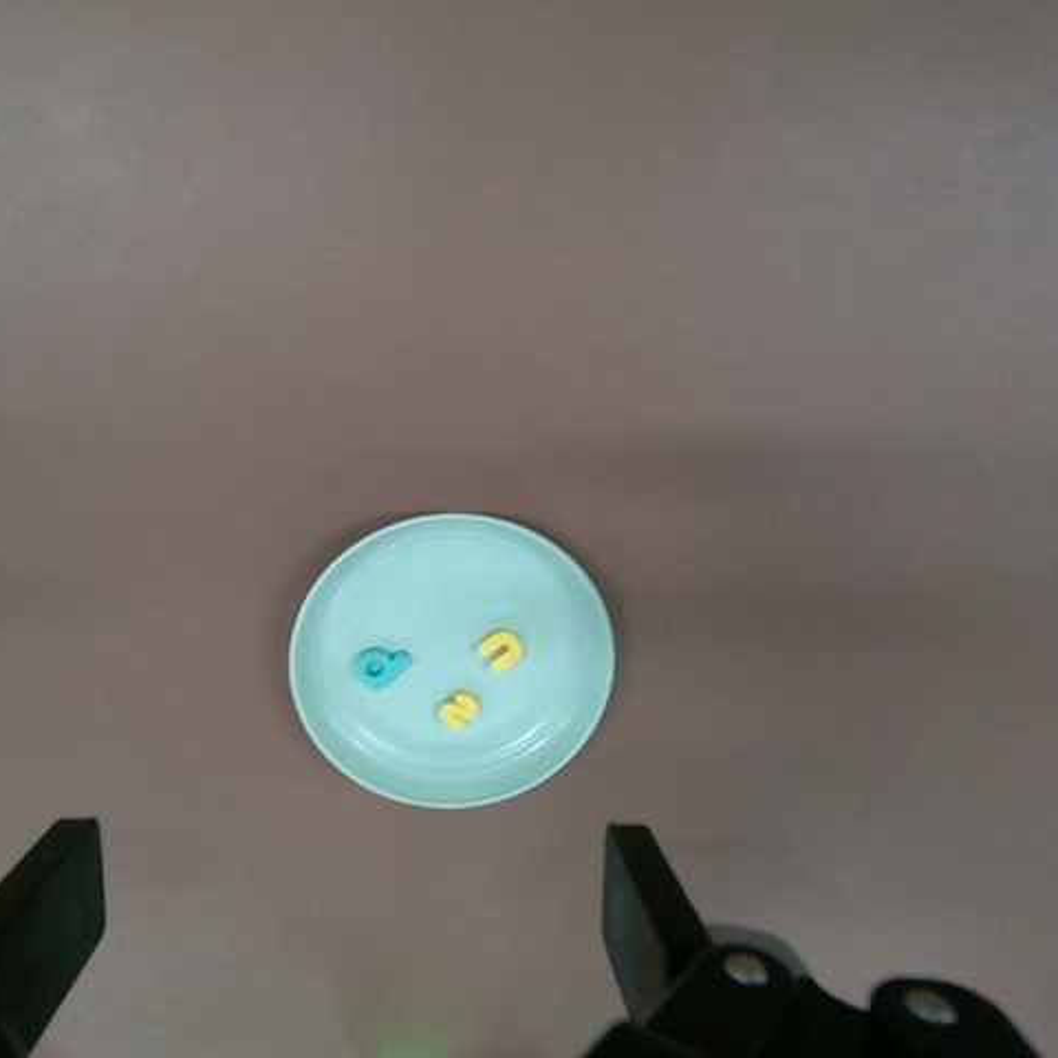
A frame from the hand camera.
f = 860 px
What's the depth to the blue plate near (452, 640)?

540 mm.

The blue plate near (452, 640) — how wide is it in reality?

199 mm.

